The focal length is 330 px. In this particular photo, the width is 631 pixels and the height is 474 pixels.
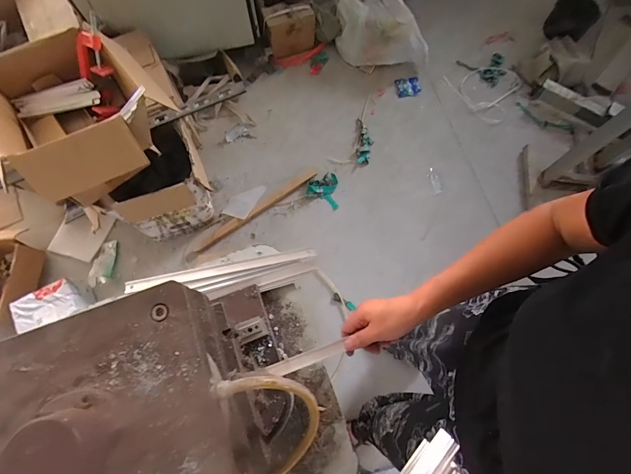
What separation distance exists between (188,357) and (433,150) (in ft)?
5.362

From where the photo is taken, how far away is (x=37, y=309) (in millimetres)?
1288

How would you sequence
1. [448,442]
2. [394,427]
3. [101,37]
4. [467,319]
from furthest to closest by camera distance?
1. [101,37]
2. [394,427]
3. [467,319]
4. [448,442]

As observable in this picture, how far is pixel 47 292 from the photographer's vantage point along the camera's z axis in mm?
1304

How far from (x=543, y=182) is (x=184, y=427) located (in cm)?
169.6

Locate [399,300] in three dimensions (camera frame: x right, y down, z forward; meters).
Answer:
(0.117, 0.089, 0.466)

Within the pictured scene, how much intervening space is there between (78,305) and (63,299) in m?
0.054

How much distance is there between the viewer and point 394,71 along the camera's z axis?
176.4cm

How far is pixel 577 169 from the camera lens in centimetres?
146.5

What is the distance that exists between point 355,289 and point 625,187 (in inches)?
51.72

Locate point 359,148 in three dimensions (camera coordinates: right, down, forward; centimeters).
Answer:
(22.1, -43.9, 166.3)

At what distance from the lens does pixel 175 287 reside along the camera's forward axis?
32.0 cm

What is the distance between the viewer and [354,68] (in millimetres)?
1801

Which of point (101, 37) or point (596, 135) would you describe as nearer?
point (101, 37)

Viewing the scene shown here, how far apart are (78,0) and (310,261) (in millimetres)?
1541

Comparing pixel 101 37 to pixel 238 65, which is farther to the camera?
pixel 238 65

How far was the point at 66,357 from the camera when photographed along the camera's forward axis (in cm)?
30.0

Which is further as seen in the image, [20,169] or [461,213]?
[461,213]

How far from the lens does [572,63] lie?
1584mm

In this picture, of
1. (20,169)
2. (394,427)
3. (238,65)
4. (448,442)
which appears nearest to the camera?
(448,442)

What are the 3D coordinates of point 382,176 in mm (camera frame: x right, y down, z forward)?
(325, -293, 1624)

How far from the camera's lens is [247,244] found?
1.552 m

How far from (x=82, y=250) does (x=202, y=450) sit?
160.0cm
